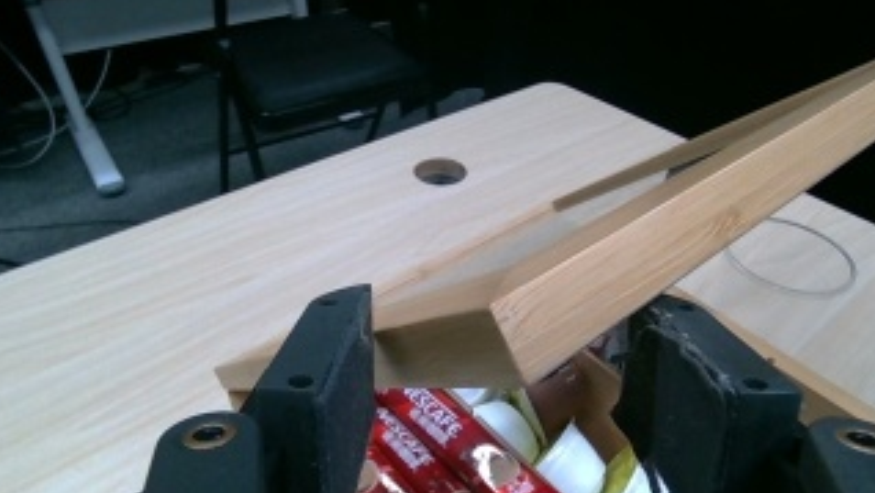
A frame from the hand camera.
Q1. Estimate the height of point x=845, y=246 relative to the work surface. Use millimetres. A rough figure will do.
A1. Around 0 millimetres

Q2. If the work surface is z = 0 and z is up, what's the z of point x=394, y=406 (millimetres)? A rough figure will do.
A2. Around 76 millimetres

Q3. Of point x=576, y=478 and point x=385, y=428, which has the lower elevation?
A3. Point x=576, y=478

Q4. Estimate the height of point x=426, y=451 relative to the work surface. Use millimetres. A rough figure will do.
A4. Around 74 millimetres

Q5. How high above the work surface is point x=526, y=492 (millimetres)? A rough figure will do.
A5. Around 82 millimetres

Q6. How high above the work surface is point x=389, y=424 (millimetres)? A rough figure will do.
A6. Around 73 millimetres

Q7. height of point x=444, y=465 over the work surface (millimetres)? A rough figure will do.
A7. Around 74 millimetres

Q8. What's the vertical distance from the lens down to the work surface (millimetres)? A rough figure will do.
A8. Around 291 millimetres

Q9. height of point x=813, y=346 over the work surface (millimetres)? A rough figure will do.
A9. Around 0 millimetres

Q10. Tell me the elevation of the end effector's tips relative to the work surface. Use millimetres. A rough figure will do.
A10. Around 208 millimetres

